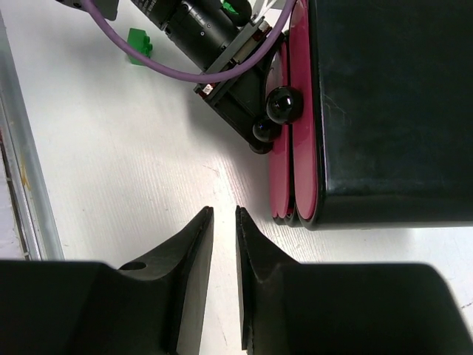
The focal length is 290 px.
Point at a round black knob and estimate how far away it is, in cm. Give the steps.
Location: (284, 103)
Endpoints: (284, 86), (284, 123)
Apparent span = 123 - 86 = 37 px
Physical span ≈ 2.8 cm
Distance = focal length * physical span / apparent span = 290 * 2.8 / 37 = 21.9 cm
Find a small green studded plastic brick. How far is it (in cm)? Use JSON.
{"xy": [138, 40], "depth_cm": 35.5}
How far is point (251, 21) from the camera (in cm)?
26.7
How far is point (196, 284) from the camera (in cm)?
9.0
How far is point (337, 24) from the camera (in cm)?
20.5
